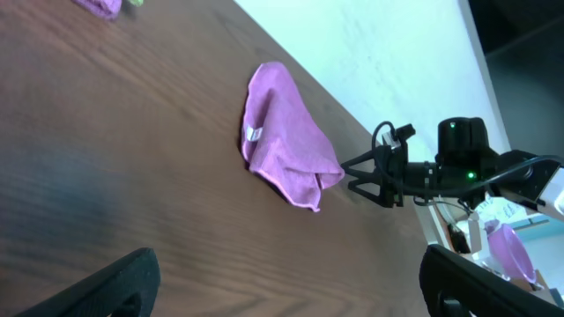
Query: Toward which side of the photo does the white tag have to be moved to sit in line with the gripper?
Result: Right.
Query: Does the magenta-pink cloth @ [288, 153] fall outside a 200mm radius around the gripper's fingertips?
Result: Yes.
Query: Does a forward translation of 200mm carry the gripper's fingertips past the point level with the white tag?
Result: No.
